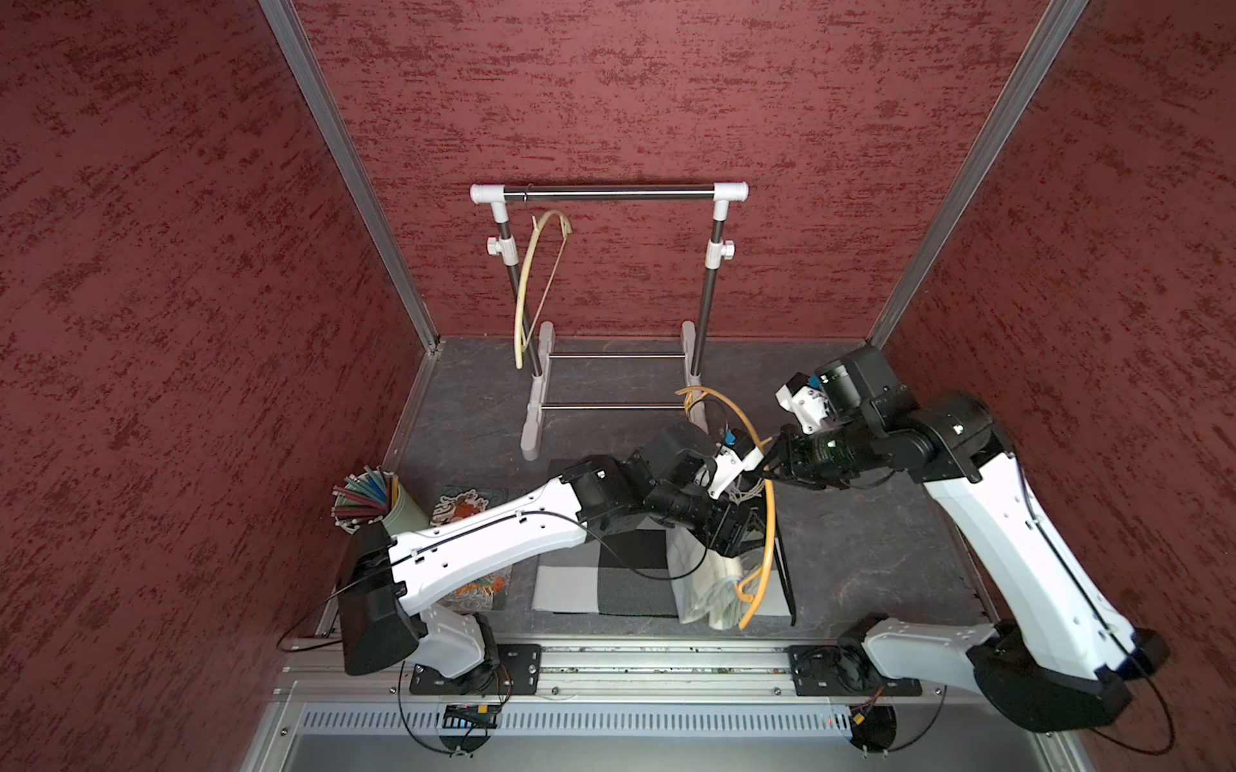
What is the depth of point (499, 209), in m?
0.76
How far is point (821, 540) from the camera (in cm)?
89.9
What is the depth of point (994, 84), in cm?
80.3
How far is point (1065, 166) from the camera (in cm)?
73.3
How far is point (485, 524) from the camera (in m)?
0.45
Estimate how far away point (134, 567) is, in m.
0.53
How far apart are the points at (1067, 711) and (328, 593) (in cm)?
105.7
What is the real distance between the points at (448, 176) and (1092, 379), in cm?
114.7
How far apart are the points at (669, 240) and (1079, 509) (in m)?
0.85
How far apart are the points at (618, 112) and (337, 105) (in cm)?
50.1
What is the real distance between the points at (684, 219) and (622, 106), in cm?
25.8
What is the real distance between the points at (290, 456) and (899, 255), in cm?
128.4
